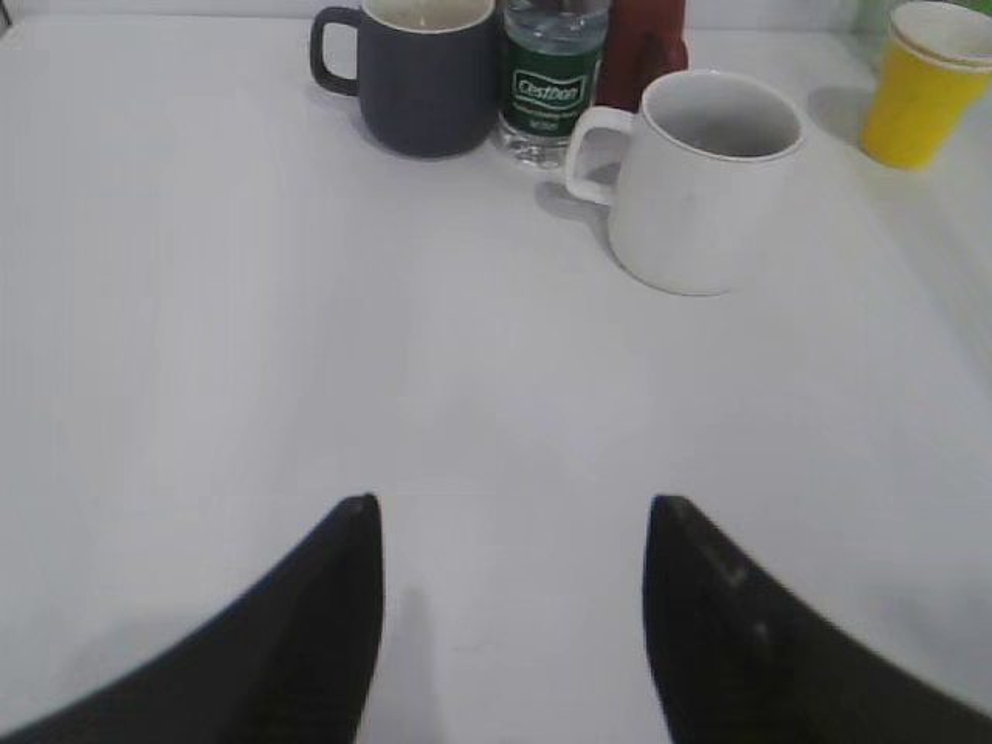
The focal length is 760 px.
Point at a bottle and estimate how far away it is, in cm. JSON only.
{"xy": [552, 37], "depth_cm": 42.2}
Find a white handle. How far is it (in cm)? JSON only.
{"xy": [600, 117], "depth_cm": 39.6}
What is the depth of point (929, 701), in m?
0.067
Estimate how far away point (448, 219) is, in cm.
44.7
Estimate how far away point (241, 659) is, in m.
0.074
